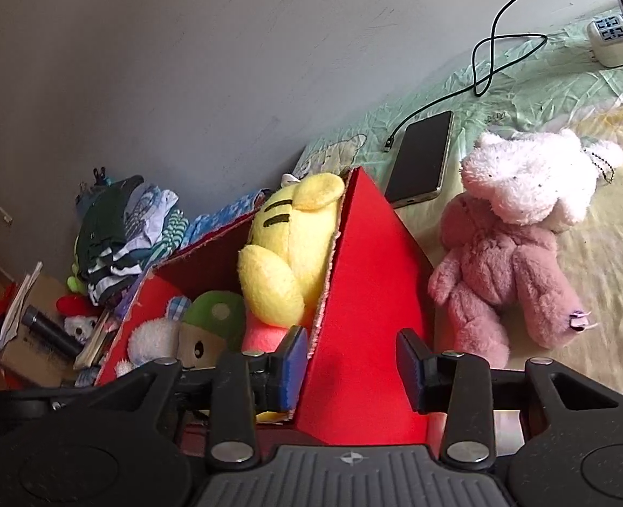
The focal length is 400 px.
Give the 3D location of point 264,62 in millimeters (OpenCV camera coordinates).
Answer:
(-92, -342, 669)

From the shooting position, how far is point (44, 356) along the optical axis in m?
1.019

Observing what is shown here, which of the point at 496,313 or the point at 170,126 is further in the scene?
the point at 170,126

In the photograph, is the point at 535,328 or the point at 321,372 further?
the point at 535,328

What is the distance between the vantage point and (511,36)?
50.8 cm

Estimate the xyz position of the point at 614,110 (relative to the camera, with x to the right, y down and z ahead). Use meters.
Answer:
(0.294, -0.140, 0.295)

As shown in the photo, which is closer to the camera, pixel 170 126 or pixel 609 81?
pixel 609 81

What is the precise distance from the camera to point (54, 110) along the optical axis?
0.881m

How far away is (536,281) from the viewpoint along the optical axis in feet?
0.755

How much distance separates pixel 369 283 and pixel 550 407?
0.182 m

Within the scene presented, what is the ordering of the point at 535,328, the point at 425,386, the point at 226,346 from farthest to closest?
the point at 226,346 > the point at 535,328 > the point at 425,386

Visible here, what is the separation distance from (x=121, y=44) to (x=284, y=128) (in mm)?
407

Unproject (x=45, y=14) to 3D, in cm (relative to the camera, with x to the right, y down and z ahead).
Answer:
(-64.2, -53.7, 65.9)

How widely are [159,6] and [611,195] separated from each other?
0.770 metres

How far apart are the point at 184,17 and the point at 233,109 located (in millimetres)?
216

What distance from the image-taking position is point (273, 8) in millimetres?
586

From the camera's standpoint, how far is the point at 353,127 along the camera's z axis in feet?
2.218

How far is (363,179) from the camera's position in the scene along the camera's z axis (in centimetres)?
27.5

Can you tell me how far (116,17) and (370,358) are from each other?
0.813m

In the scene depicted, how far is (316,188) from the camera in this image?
0.239 metres

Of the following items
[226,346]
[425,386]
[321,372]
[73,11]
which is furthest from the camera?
[73,11]

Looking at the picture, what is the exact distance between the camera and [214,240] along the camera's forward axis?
375 millimetres

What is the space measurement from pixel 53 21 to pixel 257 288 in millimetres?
924
